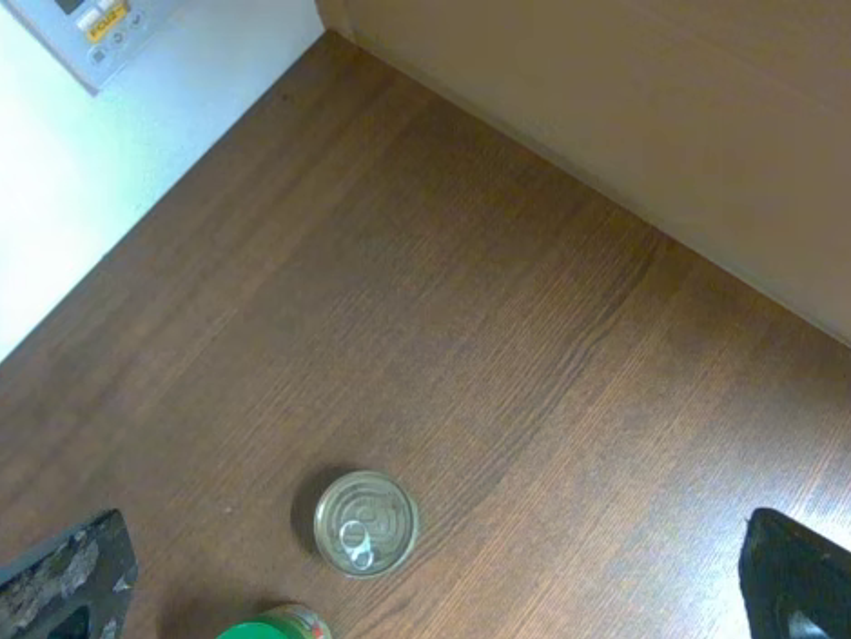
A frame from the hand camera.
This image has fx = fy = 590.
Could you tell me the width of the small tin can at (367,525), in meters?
0.074 meters

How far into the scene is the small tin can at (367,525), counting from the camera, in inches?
17.1 inches

